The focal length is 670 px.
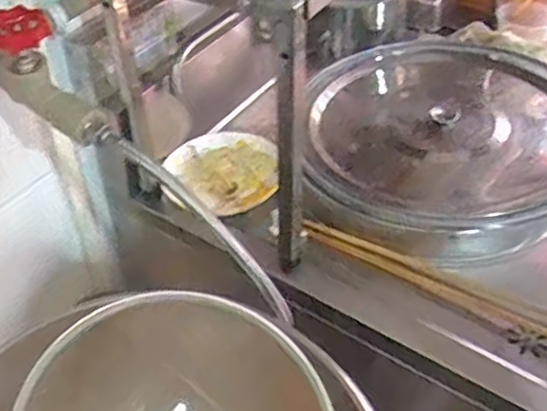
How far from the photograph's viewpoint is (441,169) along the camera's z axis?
883 millimetres

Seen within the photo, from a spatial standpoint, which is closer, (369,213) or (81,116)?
(81,116)

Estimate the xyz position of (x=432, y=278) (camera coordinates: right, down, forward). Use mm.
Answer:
(182, 84, 794)

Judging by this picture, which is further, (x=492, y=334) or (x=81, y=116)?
(x=492, y=334)

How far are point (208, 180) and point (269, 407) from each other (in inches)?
17.53

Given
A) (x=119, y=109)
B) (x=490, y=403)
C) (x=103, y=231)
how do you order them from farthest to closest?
(x=103, y=231)
(x=119, y=109)
(x=490, y=403)

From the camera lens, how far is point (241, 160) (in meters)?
0.949

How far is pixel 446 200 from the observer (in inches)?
35.03

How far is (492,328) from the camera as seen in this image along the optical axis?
0.770 metres

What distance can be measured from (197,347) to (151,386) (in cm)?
4.8

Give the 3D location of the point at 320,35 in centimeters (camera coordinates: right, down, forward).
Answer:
(7.9, -28.7, 112.8)

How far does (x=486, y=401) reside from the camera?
0.737 m

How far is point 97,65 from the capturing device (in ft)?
2.572

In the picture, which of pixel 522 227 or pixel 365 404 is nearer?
pixel 365 404

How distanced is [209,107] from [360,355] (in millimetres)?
692

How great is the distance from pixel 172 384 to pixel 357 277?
12.61 inches

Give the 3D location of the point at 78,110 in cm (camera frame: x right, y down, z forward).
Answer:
(-18.6, -9.1, 62.2)

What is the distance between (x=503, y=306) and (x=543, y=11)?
62.1 centimetres

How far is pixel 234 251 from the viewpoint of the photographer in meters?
0.618

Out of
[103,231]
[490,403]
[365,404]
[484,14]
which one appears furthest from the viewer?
[484,14]

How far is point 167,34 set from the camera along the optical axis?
863mm

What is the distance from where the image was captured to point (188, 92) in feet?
4.548

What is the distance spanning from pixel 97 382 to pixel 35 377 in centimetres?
5.5
